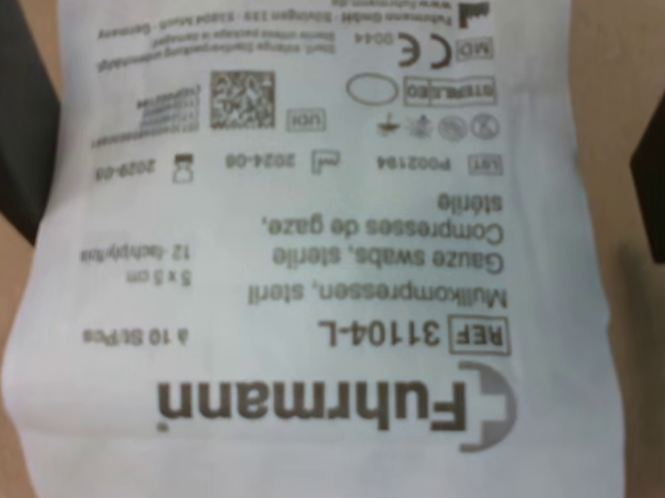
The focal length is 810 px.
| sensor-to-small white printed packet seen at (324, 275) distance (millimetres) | 95 |
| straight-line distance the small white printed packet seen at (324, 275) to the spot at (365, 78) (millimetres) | 28 |
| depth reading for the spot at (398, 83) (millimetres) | 106 |
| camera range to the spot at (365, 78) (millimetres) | 105 |
